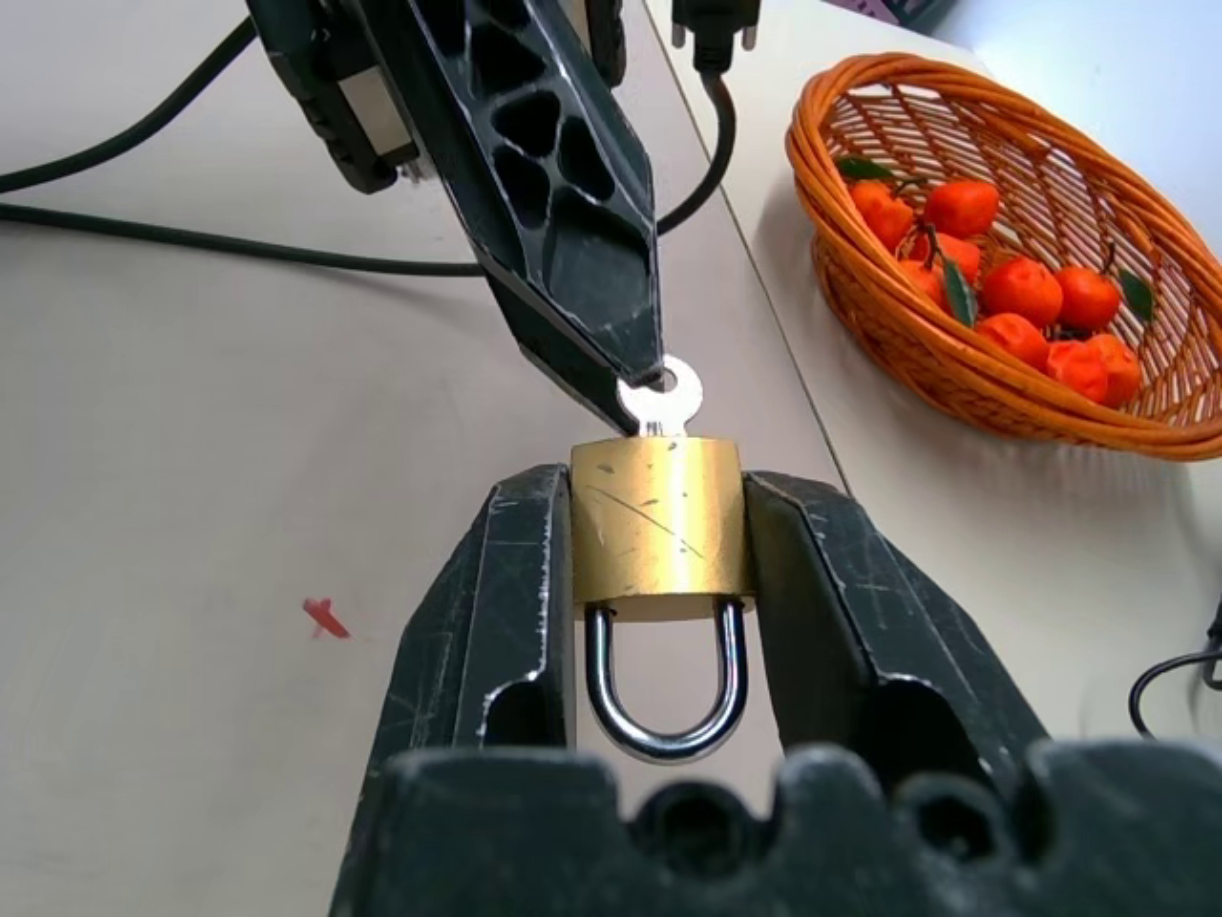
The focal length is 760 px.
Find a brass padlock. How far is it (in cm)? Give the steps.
Pixel: (659, 507)
Opposite edges: (652, 391), (671, 761)
Apparent size = √((671 − 652)² + (761 − 391)²) = 370 px
Real size ≈ 4.9 cm
Depth = focal length × real size ÷ apparent size = 760 × 4.9 ÷ 370 = 10.1 cm
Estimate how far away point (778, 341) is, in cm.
36.2
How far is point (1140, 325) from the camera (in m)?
0.42
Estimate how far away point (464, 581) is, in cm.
7.3
